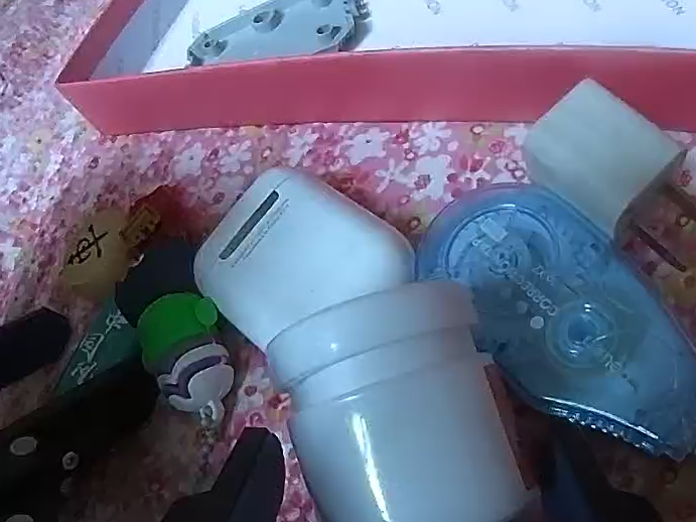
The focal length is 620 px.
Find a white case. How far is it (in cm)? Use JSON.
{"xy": [302, 250], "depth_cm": 14.3}
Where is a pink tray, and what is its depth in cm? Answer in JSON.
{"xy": [514, 89], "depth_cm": 14.8}
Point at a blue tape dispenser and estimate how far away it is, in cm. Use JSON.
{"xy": [574, 331], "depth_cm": 12.4}
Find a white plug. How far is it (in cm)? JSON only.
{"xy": [604, 149], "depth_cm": 12.5}
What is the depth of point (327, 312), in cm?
10.0
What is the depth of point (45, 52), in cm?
29.7
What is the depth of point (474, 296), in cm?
13.3
